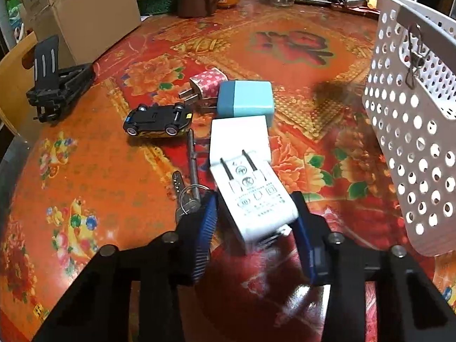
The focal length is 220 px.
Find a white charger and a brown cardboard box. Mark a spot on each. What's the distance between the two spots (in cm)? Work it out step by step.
White charger: at (259, 207), depth ≈ 9.6 cm
Brown cardboard box: at (91, 21), depth ≈ 26.2 cm
Difference in the image plane ≈ 37.5 cm
Depth difference = 26.2 − 9.6 = 16.6 cm
Total distance = √(difference in the image plane² + depth difference²) = √(37.5² + 16.6²) = 41.0 cm
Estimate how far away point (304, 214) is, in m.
0.096
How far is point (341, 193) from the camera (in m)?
0.155
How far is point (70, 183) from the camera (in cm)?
15.5
